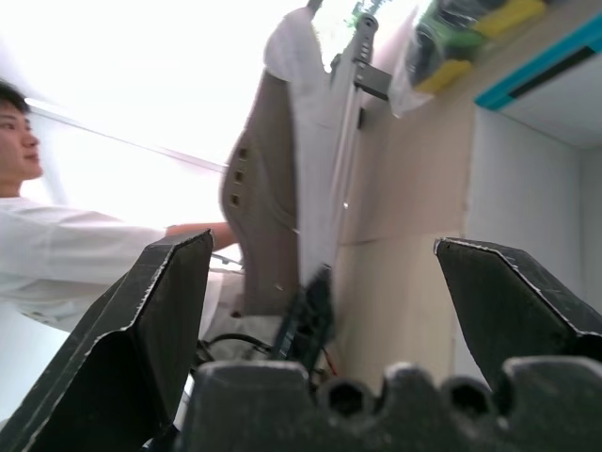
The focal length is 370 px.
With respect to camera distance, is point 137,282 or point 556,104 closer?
point 137,282

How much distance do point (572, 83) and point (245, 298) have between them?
0.757 ft

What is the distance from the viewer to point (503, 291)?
7.3 centimetres

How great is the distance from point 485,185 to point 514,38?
23.2 cm

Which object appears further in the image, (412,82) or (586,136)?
(412,82)

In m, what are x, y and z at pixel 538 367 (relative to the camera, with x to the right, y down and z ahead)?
(0.032, 0.019, 0.048)

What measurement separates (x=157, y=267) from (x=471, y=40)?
43.3cm

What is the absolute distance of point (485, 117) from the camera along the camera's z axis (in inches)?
9.49

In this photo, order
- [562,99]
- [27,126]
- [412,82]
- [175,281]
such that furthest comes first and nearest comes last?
[27,126]
[412,82]
[562,99]
[175,281]

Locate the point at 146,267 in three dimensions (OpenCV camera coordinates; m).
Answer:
(-0.028, 0.008, 0.070)

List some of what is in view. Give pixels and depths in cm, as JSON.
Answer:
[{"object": "person", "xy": [38, 236], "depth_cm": 72.2}]

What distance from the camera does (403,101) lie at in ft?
1.61

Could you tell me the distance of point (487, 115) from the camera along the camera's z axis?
0.793 feet

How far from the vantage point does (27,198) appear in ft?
2.75

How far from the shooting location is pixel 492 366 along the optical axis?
79mm

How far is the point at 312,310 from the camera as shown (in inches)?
8.09

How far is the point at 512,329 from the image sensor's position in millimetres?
71

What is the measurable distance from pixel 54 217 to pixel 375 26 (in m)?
0.71
